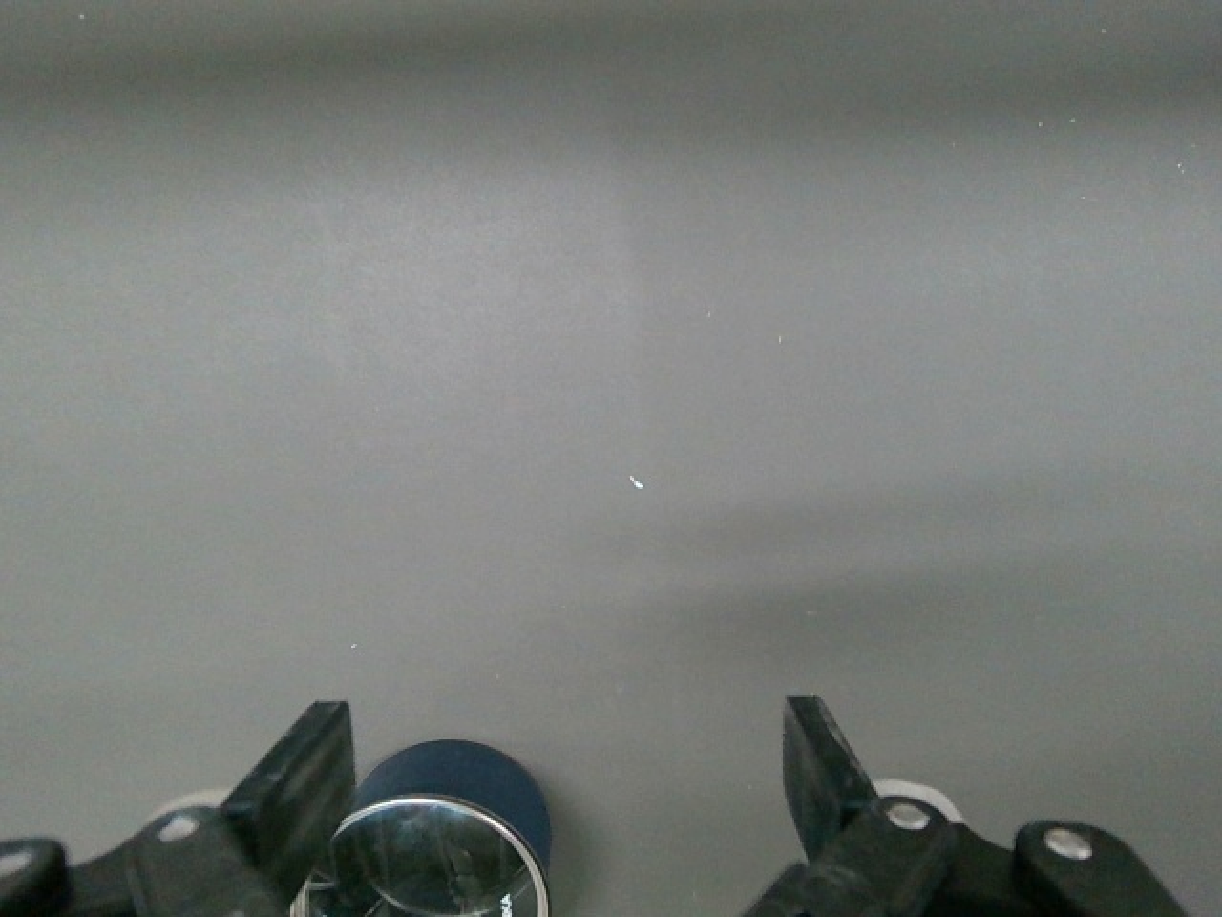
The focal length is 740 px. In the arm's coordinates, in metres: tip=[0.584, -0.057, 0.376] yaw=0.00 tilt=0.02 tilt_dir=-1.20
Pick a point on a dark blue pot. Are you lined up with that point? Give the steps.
Dark blue pot: pixel (461, 770)
Going straight down, the gripper lands at: (599, 495)
Offset right in the image ≈ -0.103 m
Offset up in the image ≈ -0.193 m
Image right, in the arm's axes = (cos(yaw), sin(yaw)) = (cos(0.00), sin(0.00)) = (1.000, 0.000)
Image up, in the arm's axes = (-sin(yaw), cos(yaw)) = (0.000, 1.000)
Move = offset right * image right + offset up * image up = -0.103 * (1.000, 0.000) + (-0.193) * (0.000, 1.000) = (-0.103, -0.193) m
Target = tip + move = (0.584, -0.057) + (-0.103, -0.193) = (0.481, -0.250) m
Distance to move = sqrt((-0.103)^2 + (-0.193)^2) = 0.219 m
Lined up (within 0.02 m)? 0.219 >= 0.02, so no
